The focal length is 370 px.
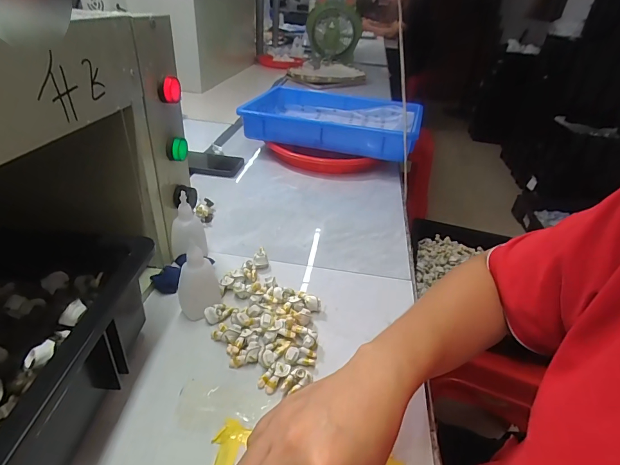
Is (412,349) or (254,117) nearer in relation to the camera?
(412,349)

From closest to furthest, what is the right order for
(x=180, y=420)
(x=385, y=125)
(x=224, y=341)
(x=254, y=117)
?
(x=180, y=420) < (x=224, y=341) < (x=254, y=117) < (x=385, y=125)

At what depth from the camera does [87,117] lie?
290 mm

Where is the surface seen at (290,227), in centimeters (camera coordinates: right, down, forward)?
(-3.0, -0.9, 57.5)

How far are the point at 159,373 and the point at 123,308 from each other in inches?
2.78

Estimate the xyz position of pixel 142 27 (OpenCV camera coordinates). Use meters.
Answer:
(-0.158, -0.194, 0.346)

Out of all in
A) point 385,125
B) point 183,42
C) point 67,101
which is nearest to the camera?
point 67,101

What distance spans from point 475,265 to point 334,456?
236 mm

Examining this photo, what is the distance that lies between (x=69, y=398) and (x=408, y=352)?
284mm

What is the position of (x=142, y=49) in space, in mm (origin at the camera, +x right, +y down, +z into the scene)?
(-161, -177, 352)

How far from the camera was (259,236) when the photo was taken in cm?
54.5

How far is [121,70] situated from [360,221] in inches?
15.41

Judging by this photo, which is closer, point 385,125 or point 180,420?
point 180,420

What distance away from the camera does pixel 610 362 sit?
21.8 cm

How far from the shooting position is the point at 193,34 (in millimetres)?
1240

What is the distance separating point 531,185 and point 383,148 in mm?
2205

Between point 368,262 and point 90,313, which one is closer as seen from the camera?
point 90,313

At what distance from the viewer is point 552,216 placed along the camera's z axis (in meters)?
2.271

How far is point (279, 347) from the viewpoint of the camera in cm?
37.3

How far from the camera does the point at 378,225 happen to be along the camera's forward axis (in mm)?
593

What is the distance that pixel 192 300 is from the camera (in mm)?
396

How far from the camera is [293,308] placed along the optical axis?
1.350 feet

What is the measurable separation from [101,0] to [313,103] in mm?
738
